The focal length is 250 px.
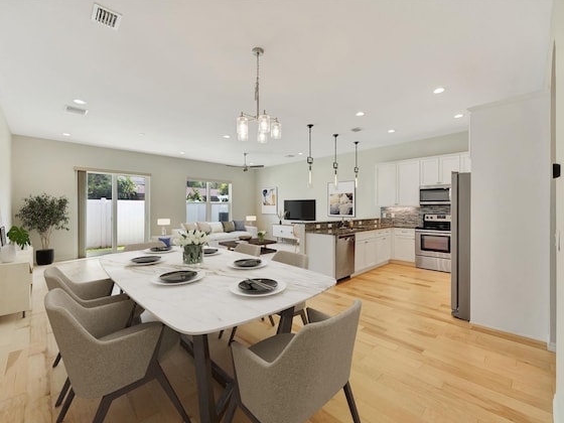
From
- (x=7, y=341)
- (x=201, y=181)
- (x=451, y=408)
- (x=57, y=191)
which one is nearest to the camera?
(x=451, y=408)

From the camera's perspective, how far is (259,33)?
2183 millimetres

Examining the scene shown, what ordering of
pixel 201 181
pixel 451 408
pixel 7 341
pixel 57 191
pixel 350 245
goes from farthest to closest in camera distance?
pixel 201 181
pixel 57 191
pixel 350 245
pixel 7 341
pixel 451 408

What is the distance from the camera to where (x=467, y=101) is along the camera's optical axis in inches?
142

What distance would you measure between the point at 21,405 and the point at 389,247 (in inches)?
233

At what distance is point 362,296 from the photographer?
3.66 m

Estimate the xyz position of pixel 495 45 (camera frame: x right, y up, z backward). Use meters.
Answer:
(1.99, 1.55, -2.34)

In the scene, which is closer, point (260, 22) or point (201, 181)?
point (260, 22)

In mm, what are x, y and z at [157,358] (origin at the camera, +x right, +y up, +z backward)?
(-712, -839, -1436)

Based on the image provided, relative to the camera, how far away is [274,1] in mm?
1839

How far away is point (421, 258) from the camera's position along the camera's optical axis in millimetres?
5266

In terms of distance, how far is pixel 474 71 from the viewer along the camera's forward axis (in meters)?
2.78

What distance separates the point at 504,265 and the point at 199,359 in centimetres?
302

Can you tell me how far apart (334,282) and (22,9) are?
3189mm

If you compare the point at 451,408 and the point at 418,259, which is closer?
the point at 451,408

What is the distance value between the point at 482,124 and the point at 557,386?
7.75ft

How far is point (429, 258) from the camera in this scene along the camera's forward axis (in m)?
5.15

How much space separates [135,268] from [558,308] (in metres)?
2.90

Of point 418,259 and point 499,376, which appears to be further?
point 418,259

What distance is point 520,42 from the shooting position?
7.49ft

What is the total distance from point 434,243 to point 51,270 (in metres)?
5.83

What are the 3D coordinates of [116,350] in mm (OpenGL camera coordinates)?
(-832, -700, -1260)

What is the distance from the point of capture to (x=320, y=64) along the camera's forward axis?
2671 millimetres
